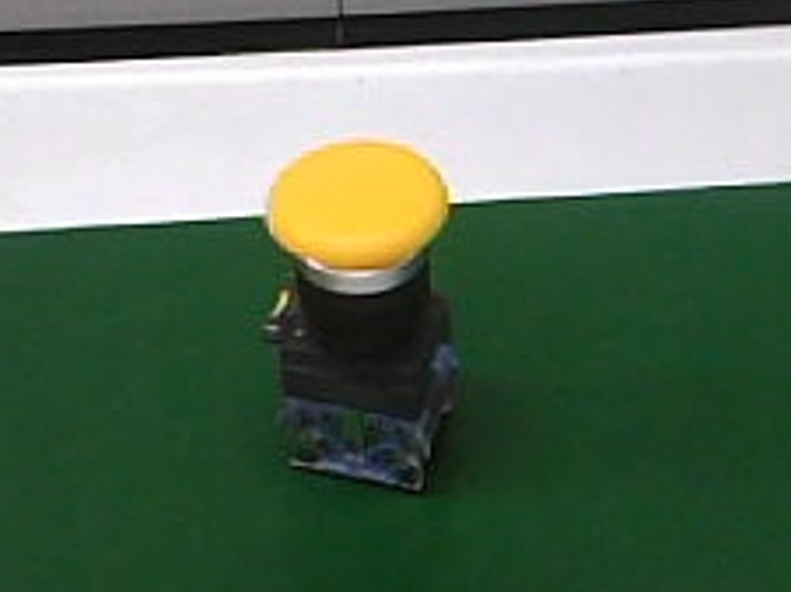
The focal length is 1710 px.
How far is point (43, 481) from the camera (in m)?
0.400
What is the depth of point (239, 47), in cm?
65.9
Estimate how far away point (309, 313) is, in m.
0.365
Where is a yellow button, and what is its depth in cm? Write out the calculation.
Position in the image: (355, 201)
Endpoints: (271, 204), (446, 204)
Size in pixels = 446 - 271 = 175 px
Physical size: about 3.6 cm
Depth = focal length * physical size / size in pixels = 1710 * 3.6 / 175 = 35.2 cm
